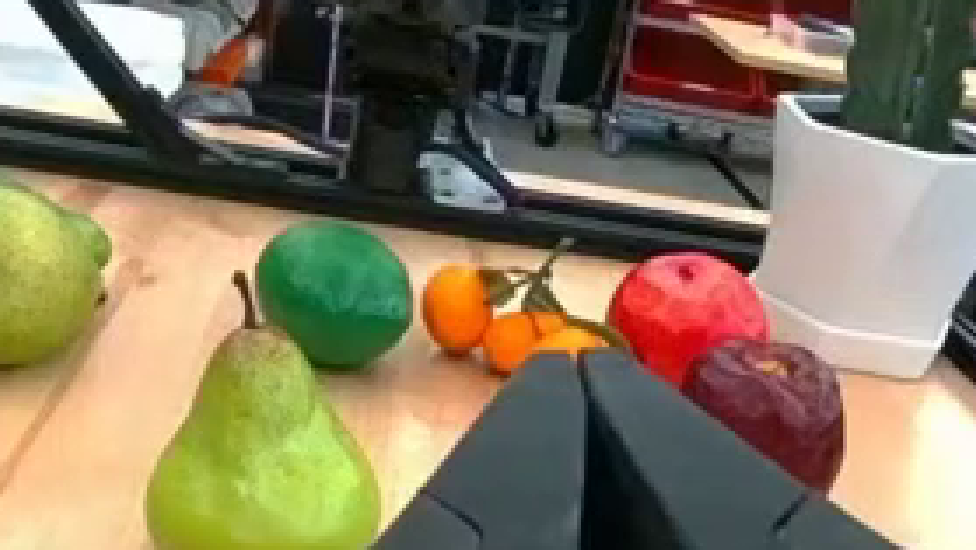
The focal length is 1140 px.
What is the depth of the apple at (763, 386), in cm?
41.7
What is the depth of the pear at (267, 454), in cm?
37.5
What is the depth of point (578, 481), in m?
0.077
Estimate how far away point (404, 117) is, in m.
0.752
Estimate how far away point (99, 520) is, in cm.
39.9
